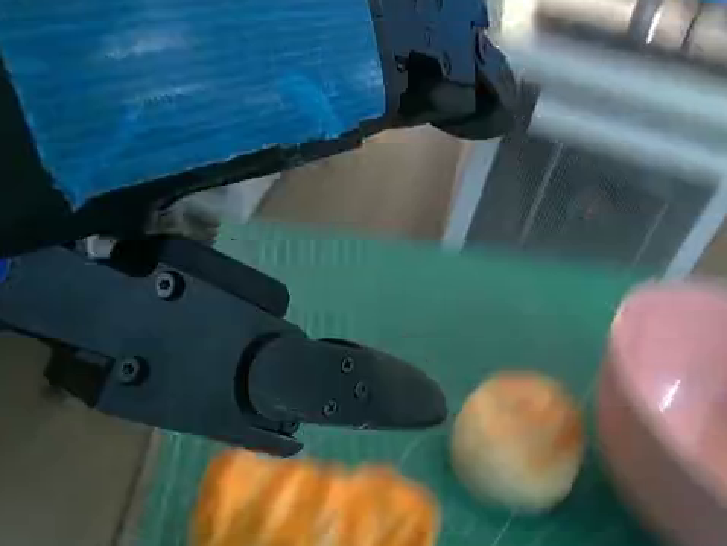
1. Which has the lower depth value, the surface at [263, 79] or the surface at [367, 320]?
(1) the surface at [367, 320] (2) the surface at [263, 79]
2
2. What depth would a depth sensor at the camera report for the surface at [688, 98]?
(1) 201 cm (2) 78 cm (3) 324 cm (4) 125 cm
2
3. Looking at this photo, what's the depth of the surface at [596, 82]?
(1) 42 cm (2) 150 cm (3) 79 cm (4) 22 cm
3
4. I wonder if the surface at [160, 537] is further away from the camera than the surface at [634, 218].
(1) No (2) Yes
1
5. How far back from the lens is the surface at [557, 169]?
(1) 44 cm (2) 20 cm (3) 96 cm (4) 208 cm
3
